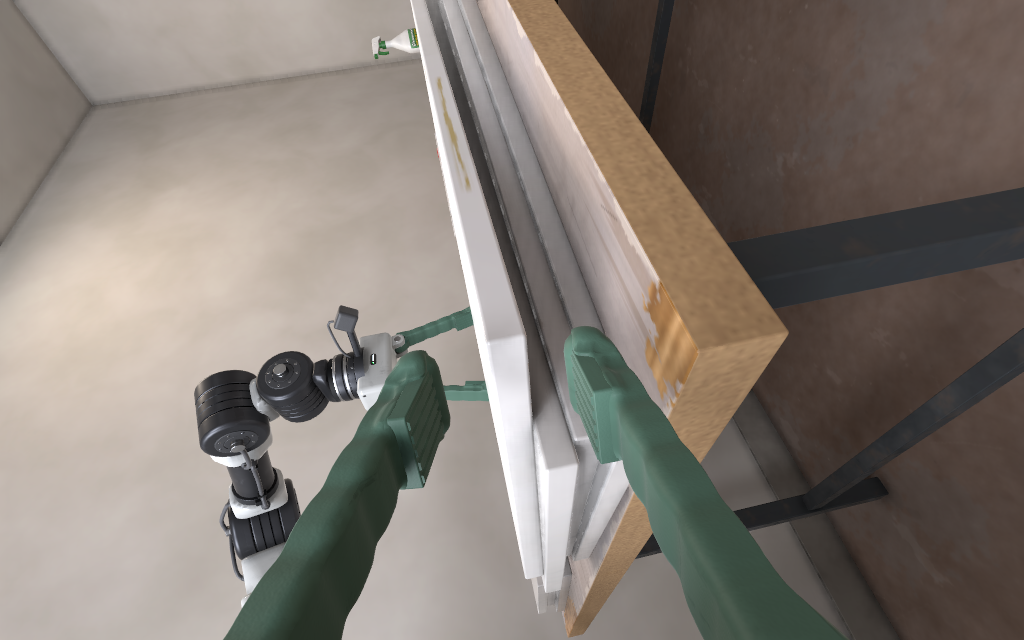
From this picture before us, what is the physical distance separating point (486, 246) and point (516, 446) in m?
0.112

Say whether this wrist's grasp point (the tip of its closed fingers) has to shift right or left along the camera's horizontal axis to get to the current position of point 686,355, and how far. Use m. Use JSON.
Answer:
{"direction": "right", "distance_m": 0.068}

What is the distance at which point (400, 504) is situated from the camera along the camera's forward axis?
4.458 feet

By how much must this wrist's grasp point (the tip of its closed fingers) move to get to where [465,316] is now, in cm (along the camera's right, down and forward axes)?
(-6.4, -2.7, 51.7)

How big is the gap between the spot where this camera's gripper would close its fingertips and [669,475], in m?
0.083

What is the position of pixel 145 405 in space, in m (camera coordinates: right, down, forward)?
(-1.216, 0.284, 1.599)

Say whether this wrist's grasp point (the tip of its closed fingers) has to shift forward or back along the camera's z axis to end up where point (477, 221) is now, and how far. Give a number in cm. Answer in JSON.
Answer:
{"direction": "forward", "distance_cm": 9.2}

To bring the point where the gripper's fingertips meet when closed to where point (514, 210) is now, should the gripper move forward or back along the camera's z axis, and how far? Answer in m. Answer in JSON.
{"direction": "forward", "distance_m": 0.176}

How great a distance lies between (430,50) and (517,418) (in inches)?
15.82

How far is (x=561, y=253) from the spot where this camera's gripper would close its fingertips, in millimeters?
161

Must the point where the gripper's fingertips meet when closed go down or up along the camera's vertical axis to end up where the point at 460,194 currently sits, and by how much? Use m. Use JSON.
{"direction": "up", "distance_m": 0.097}

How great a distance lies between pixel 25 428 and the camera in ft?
5.146

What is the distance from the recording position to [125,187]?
236.8 cm

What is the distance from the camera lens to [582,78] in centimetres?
29.6

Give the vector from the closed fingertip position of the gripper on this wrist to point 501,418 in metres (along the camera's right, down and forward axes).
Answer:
(-0.003, 0.028, 0.072)

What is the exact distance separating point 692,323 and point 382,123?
2.769m

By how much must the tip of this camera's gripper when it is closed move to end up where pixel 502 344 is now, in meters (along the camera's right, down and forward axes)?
(-0.002, -0.012, 0.032)

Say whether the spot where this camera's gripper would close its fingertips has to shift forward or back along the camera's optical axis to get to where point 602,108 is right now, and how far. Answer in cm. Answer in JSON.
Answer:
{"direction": "forward", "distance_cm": 9.8}

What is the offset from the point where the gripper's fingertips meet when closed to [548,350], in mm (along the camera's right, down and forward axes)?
(24, -5, 105)

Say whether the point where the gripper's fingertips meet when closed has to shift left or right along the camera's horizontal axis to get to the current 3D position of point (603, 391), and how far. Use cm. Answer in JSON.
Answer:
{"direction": "right", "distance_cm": 2.8}
